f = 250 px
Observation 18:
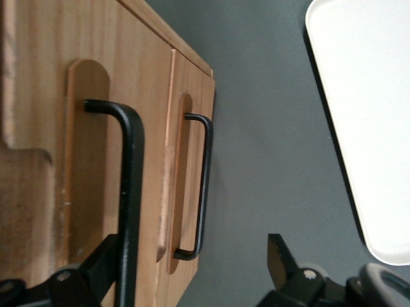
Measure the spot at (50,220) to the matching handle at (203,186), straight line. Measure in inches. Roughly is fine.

7

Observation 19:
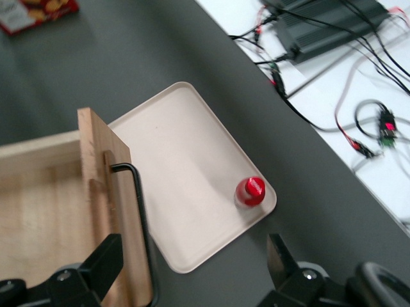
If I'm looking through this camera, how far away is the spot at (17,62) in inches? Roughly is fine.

26

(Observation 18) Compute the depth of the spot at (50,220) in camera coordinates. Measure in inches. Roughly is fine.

5

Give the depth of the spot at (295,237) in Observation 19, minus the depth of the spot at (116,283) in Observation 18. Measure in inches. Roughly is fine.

15

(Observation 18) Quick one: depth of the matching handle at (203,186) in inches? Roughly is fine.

11

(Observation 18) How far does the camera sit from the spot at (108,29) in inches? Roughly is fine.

6

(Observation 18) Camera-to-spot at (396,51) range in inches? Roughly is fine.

13

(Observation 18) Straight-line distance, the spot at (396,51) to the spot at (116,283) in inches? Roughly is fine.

16

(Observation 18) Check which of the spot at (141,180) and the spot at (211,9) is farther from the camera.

spot at (211,9)

